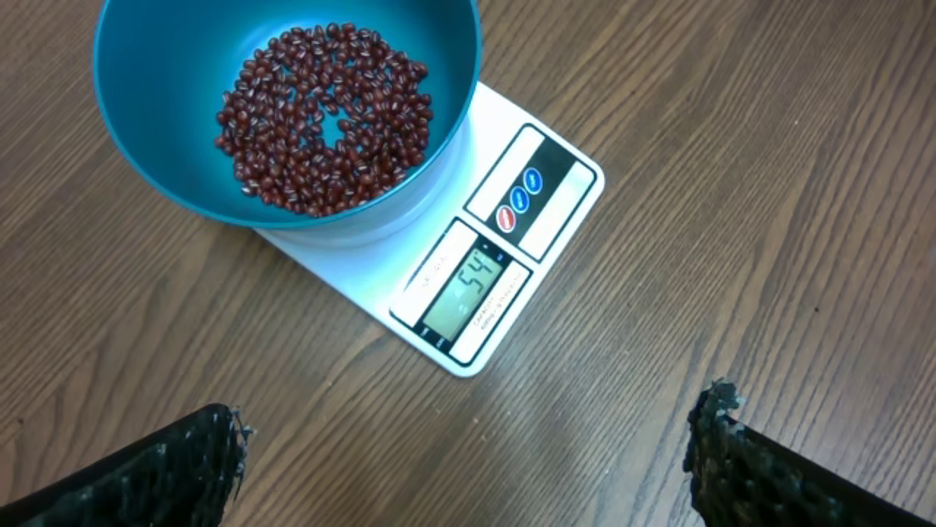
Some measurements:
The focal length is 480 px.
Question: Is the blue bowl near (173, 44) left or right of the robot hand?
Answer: Left.

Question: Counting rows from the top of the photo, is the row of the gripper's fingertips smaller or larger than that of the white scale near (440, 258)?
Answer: Larger.

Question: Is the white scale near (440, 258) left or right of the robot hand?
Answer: Left.

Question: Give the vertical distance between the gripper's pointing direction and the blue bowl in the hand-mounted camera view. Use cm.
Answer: Up 6.8 centimeters.

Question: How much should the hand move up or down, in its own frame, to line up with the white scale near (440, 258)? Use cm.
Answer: Down 4.3 centimeters.

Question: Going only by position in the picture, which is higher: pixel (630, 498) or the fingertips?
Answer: The fingertips.

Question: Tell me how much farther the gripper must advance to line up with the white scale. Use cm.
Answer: 17.3 centimeters.

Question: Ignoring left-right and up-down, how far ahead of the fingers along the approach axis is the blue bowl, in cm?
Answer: 18.9 centimeters.

